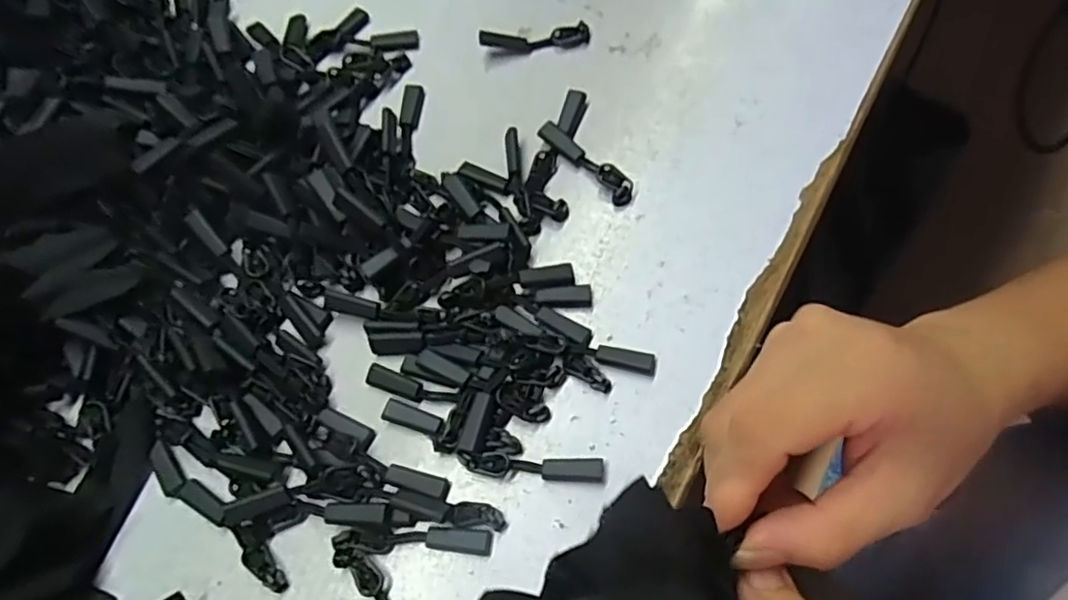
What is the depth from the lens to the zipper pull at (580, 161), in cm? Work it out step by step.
Edge pixels: (543, 124), (631, 202)
True size across the line of sight ~ 5.4 cm
Size in pixels = sqrt((631 - 543)**2 + (202 - 124)**2) = 118 px
Focal length ~ 640 px
Distance = focal length * true size / size in pixels = 640 * 5.4 / 118 = 29.3 cm
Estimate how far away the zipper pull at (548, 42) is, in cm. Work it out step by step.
Edge pixels: (479, 44), (591, 33)
True size across the line of sight ~ 5.5 cm
Size in pixels = sqrt((591 - 479)**2 + (44 - 33)**2) = 113 px
Distance = focal length * true size / size in pixels = 640 * 5.5 / 113 = 31.2 cm
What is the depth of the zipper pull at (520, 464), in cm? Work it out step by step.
Edge pixels: (462, 463), (606, 472)
True size across the line of sight ~ 5.6 cm
Size in pixels = sqrt((606 - 462)**2 + (472 - 463)**2) = 144 px
Distance = focal length * true size / size in pixels = 640 * 5.6 / 144 = 24.9 cm
